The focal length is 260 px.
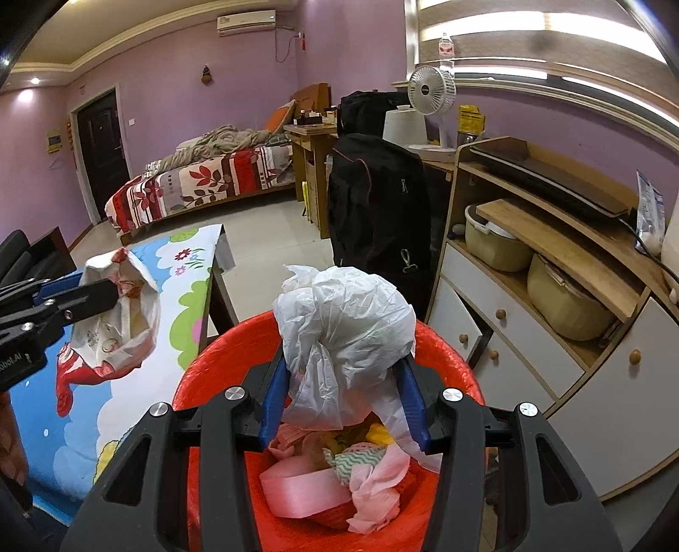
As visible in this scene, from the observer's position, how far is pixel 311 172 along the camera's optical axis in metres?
1.51

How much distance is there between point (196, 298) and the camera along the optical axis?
35.0 centimetres

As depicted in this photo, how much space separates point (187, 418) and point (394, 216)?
0.66 meters

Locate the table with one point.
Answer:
[126,382]

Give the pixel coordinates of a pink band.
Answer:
(305, 488)

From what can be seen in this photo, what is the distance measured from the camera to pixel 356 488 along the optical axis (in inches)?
8.49

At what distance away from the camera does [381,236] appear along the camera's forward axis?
0.70m

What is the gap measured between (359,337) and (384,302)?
0.053 feet

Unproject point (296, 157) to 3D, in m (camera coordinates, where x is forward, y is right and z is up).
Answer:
(2.021, -0.384, 1.036)

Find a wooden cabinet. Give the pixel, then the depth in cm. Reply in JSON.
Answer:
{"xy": [525, 328], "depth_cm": 43.9}

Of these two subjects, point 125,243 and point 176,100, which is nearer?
point 125,243

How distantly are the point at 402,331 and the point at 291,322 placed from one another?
43 millimetres

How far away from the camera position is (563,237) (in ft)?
1.08

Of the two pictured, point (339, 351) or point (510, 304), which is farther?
point (510, 304)

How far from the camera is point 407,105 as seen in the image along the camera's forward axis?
741mm

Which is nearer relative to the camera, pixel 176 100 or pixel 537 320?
pixel 537 320

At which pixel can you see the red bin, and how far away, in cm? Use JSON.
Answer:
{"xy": [449, 364], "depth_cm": 20.3}

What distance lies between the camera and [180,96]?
2.34 meters

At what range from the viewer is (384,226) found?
0.69 meters

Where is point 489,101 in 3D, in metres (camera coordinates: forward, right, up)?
(0.616, 0.491, 0.597)

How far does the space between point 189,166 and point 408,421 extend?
2.44m

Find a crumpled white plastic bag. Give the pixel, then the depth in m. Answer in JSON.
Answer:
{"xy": [344, 322], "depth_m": 0.095}
